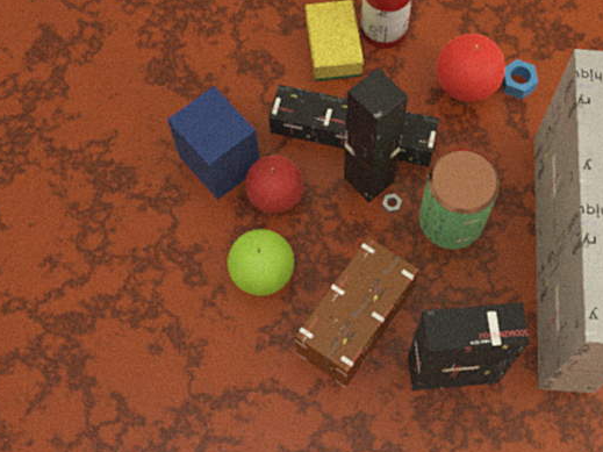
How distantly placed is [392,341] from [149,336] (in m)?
0.259

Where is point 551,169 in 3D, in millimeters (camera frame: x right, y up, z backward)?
(267, 61, -976)

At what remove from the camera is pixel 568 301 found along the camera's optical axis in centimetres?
86.2

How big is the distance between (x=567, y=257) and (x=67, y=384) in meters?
0.527

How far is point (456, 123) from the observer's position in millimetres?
1091

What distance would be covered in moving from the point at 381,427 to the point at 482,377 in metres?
0.117

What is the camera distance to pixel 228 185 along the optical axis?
1049 millimetres

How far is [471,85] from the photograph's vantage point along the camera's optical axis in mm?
1046

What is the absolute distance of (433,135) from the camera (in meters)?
1.043

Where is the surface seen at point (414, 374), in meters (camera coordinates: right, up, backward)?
(0.114, -0.151, -0.940)

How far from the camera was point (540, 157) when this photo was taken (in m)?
1.036

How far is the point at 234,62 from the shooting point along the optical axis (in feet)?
3.704

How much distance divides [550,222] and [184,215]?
0.404m

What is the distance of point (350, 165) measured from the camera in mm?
1020

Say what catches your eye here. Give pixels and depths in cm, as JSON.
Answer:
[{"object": "bottle", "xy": [386, 2], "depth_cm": 104.6}, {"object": "box", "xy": [373, 134], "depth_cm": 90.3}]
